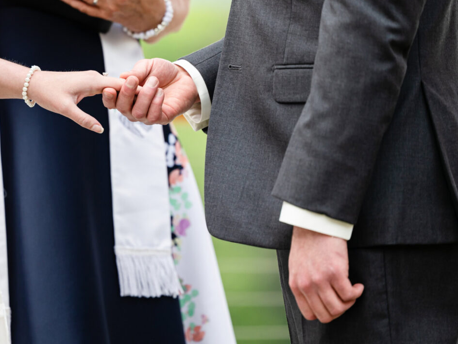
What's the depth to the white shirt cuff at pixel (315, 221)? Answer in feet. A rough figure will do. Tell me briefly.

Looks like 3 feet.

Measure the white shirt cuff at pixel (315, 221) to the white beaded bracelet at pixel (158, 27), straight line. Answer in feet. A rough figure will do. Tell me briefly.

Roughly 2 feet in a straight line.

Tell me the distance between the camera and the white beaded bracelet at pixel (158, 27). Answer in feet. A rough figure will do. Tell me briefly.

That's 5 feet.

